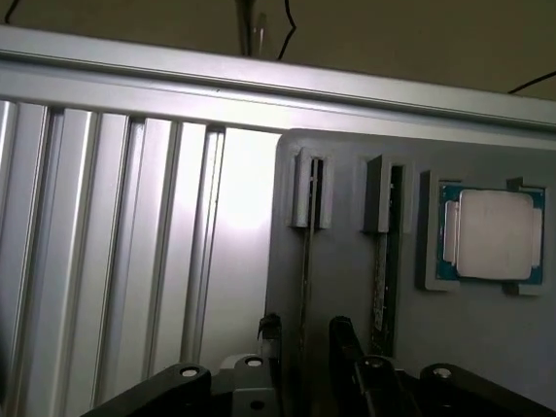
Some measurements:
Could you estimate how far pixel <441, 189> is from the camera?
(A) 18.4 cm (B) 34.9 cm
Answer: (A) 18.4 cm
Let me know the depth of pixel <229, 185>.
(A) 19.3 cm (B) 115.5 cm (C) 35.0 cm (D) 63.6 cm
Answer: (A) 19.3 cm
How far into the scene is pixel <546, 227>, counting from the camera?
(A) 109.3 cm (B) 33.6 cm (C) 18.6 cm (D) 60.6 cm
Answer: (C) 18.6 cm
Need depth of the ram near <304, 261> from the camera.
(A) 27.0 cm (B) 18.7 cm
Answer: (B) 18.7 cm
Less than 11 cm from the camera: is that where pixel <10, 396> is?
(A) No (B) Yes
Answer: (A) No
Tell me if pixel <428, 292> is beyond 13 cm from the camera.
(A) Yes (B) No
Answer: (A) Yes
